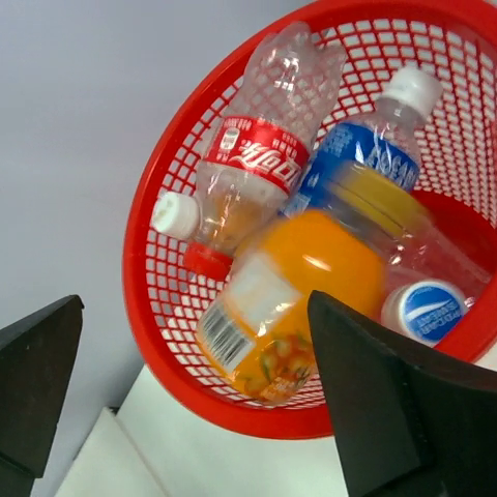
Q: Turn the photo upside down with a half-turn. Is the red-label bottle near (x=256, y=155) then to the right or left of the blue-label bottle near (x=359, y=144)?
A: Right
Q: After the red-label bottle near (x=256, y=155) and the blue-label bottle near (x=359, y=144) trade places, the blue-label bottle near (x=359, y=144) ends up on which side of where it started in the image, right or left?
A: Left
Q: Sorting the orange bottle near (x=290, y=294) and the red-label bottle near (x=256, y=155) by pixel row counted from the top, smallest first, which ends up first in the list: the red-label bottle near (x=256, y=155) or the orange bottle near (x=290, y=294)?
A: The red-label bottle
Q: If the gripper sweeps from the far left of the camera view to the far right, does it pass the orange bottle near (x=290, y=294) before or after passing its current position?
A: After
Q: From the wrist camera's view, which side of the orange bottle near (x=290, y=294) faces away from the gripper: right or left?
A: Right
